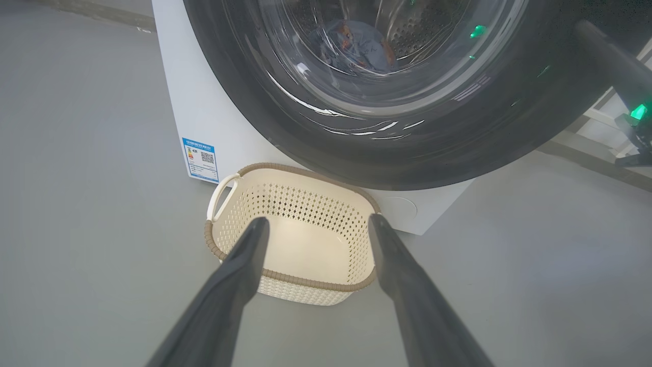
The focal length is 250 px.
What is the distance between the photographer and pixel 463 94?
0.329m

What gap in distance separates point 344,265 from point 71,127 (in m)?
0.750

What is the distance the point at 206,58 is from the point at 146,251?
35.9 centimetres

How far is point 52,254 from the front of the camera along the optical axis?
40.8 centimetres

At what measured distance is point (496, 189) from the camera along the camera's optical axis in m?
0.849

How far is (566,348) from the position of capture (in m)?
0.506

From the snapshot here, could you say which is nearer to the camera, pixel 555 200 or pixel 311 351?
pixel 311 351

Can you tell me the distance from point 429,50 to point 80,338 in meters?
0.663

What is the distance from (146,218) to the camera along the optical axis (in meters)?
0.498

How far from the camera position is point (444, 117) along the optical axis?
13.74 inches

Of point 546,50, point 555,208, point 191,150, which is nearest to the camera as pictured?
point 546,50

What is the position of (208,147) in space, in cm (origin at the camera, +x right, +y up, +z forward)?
(-23.3, 6.0, 49.6)

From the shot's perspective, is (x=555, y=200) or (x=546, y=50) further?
(x=555, y=200)

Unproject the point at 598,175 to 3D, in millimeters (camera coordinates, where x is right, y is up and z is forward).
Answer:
(1288, 11, 1123)

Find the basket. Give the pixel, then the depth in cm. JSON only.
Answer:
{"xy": [285, 277], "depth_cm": 33.2}

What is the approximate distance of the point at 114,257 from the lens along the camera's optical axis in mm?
432

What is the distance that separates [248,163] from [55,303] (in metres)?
0.373

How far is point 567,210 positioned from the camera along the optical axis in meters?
0.868
